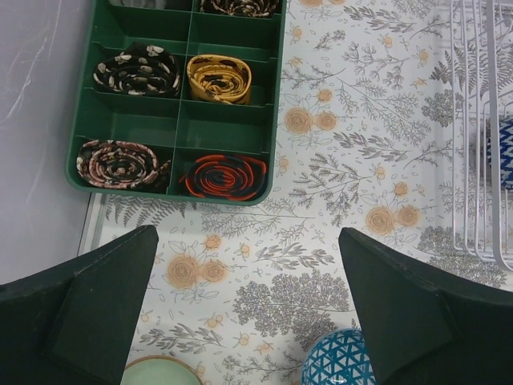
1. Suppose the left side of the image were blacked out. Would the part of the pale green bowl near (154,369) be hidden?
yes
2. Turned upside down by a half turn, would the image show the blue-patterned bowl near (337,360) in its left half?
yes
